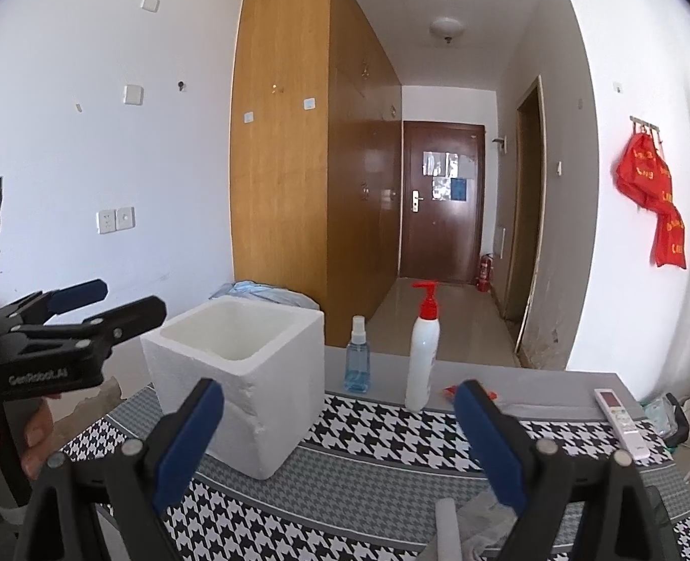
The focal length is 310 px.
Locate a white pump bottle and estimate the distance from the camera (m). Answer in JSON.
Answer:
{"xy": [422, 367], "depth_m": 0.412}

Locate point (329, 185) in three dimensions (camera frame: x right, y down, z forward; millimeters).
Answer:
(-75, -466, 1470)

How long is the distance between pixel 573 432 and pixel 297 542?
0.421 m

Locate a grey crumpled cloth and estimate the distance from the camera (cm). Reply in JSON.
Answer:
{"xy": [484, 523], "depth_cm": 22.7}

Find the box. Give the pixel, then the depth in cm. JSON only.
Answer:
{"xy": [237, 377], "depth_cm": 25.3}

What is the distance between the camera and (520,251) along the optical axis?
2.448 metres

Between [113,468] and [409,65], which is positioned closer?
[113,468]

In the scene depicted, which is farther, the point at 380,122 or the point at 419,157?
the point at 419,157

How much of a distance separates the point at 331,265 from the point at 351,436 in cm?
126.8

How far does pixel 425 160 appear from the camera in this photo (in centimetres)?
352.4

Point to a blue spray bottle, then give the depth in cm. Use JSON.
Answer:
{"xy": [357, 357], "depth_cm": 47.5}

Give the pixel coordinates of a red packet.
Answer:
(451, 390)

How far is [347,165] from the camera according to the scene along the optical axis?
1.683m

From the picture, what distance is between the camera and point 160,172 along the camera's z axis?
3.664 feet

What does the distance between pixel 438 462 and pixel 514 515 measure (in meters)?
0.126

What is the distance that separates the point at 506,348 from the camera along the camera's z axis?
2.130 m

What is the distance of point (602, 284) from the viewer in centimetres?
102.3

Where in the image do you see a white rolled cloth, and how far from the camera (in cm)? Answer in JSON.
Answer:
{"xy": [449, 538], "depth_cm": 20.7}

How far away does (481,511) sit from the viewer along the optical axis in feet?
0.787

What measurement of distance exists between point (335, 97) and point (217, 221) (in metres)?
0.900

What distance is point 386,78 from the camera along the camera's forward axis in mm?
2484

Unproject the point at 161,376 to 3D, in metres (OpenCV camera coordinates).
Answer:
(-0.220, 0.113, 0.309)

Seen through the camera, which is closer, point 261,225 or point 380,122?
point 261,225
